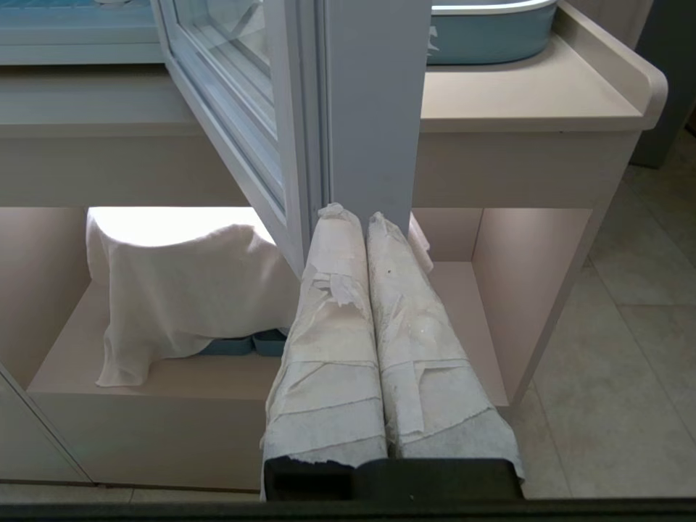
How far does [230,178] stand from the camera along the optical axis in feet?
1.59

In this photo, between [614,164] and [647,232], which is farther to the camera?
[647,232]

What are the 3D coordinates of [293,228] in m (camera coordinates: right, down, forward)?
(-0.024, -0.014, 0.208)

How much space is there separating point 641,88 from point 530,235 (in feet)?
0.92

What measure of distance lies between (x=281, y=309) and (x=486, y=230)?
43.0 cm

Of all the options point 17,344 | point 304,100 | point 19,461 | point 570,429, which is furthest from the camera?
point 570,429

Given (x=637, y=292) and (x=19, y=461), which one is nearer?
(x=19, y=461)

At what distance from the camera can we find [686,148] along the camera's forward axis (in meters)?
2.02

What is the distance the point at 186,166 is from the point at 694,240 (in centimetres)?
177.4

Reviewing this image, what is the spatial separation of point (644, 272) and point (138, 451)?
1539 millimetres

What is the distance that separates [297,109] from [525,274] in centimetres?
61.5

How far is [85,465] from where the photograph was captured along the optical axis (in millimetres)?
958

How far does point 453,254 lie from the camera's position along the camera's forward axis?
103.2cm

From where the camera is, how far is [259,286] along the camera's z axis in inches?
28.22

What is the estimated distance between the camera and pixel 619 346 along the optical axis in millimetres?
1339

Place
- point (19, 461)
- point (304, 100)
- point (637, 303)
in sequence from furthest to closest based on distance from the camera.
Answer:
point (637, 303) → point (19, 461) → point (304, 100)

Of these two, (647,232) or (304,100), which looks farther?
(647,232)

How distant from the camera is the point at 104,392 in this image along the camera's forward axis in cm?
77.9

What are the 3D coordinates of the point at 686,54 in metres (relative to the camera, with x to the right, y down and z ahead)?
(1.354, -0.826, 1.948)

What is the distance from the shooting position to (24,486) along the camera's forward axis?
1.03m

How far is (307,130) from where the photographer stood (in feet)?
0.55

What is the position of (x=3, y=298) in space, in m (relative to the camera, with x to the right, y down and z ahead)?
(-0.552, 0.060, 0.722)

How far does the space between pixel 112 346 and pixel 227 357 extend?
0.631ft
